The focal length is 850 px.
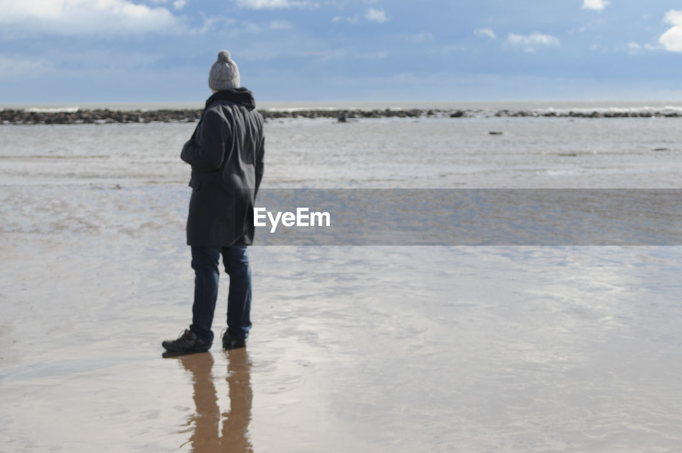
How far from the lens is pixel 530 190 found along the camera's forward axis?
15794mm

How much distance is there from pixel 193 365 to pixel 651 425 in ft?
9.04

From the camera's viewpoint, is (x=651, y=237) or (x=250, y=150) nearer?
(x=250, y=150)

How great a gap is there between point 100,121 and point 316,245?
59.5m

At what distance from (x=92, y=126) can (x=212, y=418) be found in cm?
5444

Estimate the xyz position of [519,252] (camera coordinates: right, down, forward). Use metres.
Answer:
(1.91, 0.28, 9.04)

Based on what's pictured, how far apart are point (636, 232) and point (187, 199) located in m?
7.44

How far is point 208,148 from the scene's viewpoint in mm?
5451

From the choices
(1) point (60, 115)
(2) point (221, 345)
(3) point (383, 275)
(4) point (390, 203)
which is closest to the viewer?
(2) point (221, 345)

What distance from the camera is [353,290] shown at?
732 centimetres

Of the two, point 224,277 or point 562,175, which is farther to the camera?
point 562,175

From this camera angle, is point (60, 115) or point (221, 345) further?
point (60, 115)

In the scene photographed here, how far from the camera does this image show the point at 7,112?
232 feet

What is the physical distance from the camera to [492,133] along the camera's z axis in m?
45.4

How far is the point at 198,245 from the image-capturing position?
5659mm

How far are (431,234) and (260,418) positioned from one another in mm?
6274

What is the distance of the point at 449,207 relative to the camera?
13102 mm

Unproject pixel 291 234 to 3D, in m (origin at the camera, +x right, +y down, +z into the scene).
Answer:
(-0.62, 0.10, 10.68)

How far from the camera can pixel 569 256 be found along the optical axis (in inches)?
347

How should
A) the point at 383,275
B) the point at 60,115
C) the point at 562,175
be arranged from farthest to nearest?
the point at 60,115 → the point at 562,175 → the point at 383,275

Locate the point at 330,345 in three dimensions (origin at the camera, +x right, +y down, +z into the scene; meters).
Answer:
(-0.07, 0.80, 5.67)

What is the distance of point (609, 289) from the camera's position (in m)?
7.25

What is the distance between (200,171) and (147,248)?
415cm
